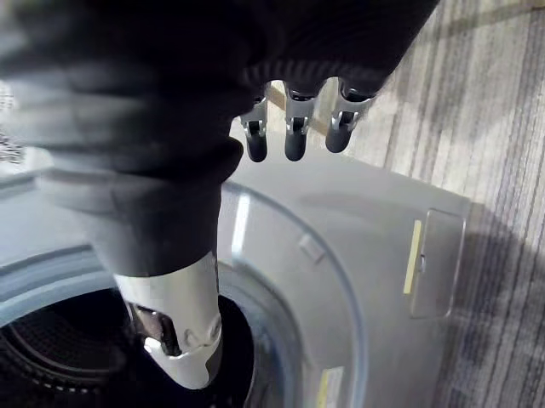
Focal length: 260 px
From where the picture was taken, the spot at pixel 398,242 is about 34.8 centimetres away.
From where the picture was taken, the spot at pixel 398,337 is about 35.9 centimetres away.
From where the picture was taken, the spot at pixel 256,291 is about 25.0 centimetres away.
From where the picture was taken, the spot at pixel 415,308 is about 37.5 centimetres away.
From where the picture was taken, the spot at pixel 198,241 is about 6.2 centimetres away.
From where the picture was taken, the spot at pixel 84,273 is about 18.8 centimetres away.
